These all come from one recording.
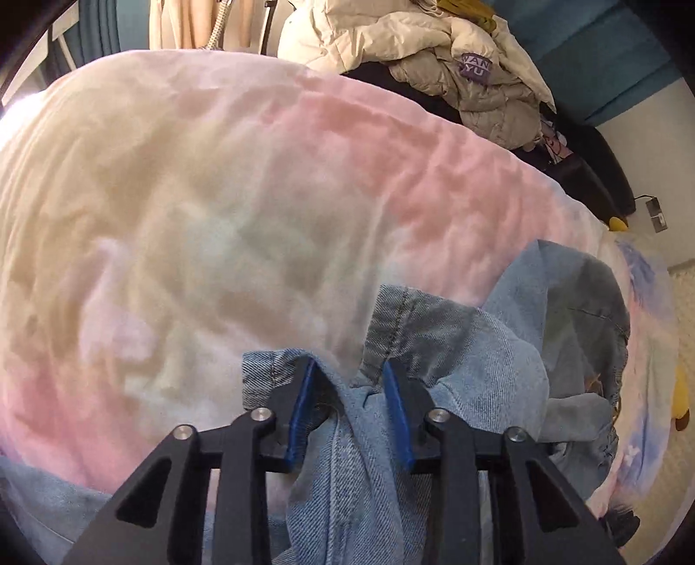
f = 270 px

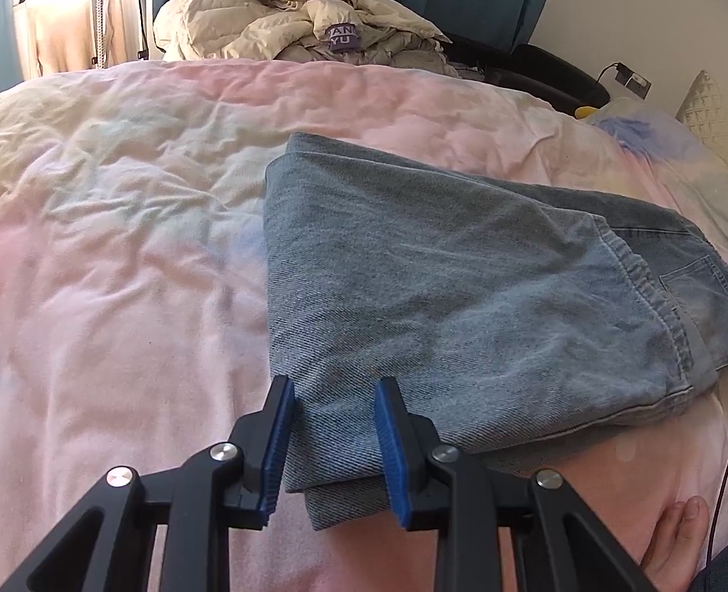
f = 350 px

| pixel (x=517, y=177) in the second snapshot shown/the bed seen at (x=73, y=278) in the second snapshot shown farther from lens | pixel (x=517, y=177) in the second snapshot shown |
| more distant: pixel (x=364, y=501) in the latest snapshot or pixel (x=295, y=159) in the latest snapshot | pixel (x=295, y=159) in the latest snapshot |
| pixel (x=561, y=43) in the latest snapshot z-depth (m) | 1.18 |
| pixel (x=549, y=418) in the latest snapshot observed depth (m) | 0.14 |
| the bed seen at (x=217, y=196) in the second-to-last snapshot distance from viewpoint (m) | 0.14 |
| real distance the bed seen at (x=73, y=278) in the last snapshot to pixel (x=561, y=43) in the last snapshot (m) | 1.97 |
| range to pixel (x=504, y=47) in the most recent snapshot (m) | 1.39 |
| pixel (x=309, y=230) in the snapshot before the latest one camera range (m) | 0.16 |
